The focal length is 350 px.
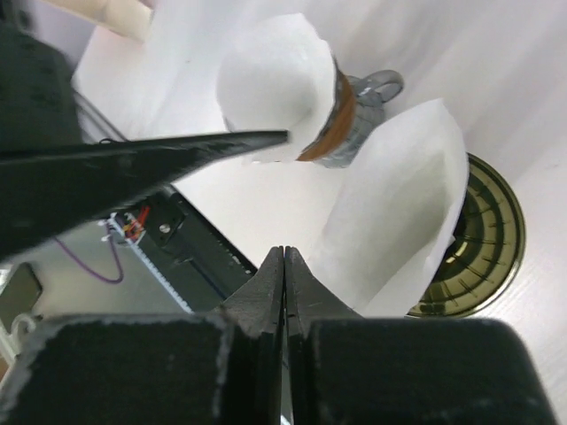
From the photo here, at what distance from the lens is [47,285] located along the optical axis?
693mm

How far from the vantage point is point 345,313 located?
0.08 meters

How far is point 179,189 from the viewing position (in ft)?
1.77

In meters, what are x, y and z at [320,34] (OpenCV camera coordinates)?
(0.041, -0.228, 0.436)

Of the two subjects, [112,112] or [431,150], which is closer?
[431,150]

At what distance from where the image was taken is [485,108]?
1.201 feet

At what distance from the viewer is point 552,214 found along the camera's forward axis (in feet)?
1.14

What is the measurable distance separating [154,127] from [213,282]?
0.866ft

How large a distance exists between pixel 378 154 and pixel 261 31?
156mm

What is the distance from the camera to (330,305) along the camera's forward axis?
0.277 feet

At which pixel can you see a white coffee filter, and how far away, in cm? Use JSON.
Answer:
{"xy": [399, 204], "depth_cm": 20.8}

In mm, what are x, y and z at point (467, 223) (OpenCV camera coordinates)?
(122, 6, 233)

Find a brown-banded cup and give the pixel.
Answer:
(341,115)

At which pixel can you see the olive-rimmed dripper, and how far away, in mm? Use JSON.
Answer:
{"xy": [487, 239], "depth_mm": 211}

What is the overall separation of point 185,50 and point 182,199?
227 millimetres

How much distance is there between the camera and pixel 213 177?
513 millimetres

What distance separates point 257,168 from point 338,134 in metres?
0.18

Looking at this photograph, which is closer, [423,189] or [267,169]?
[423,189]

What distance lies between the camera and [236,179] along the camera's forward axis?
49.7 cm

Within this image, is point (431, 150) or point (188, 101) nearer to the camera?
point (431, 150)
